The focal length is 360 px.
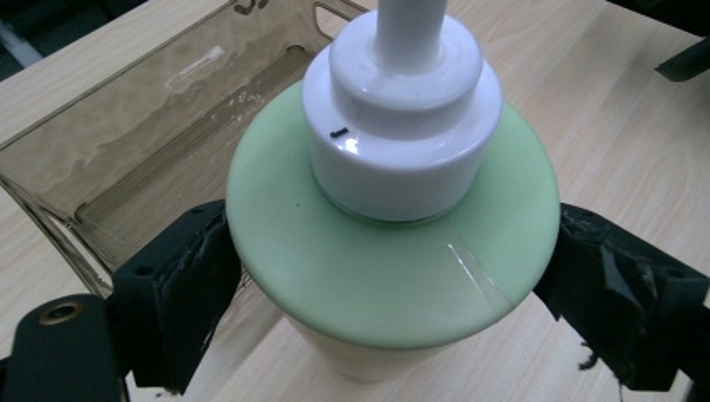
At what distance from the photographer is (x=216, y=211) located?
0.09m

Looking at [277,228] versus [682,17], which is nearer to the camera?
[277,228]

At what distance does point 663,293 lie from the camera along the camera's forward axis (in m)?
0.06

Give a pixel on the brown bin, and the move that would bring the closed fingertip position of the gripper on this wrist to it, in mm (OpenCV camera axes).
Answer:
(92, 159), offset (-208, -39, 160)

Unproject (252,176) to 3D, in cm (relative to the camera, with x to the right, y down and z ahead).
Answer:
(-2.3, -0.5, 8.1)

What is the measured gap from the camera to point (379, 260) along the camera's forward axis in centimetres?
7.2

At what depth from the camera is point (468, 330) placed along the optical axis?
0.221 ft

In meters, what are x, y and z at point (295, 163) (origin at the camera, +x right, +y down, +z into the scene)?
(-0.013, -0.008, 0.081)

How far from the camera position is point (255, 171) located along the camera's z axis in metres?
0.08

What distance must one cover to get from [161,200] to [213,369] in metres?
0.14

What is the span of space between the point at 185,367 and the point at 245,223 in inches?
1.18

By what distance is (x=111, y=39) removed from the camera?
38.8cm

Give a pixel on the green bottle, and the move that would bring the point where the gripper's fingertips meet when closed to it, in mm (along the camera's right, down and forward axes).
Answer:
[369, 277], offset (-7, 7, -43)

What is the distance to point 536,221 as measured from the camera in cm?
7.7

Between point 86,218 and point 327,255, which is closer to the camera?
point 327,255

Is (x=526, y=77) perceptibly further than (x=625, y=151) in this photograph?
Yes

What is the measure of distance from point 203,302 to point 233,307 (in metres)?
0.19

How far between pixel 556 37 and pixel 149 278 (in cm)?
44.7

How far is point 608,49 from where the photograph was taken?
373mm
